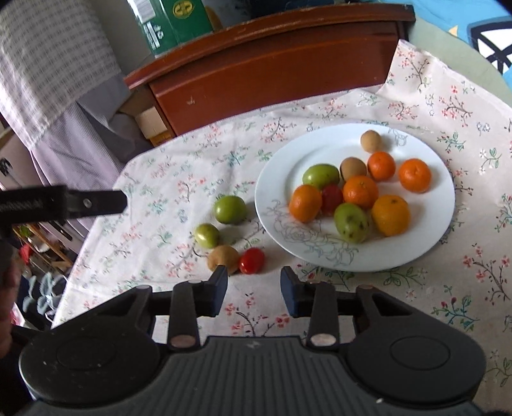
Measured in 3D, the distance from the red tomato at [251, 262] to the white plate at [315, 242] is 0.055 m.
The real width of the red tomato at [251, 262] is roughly 0.021 m.
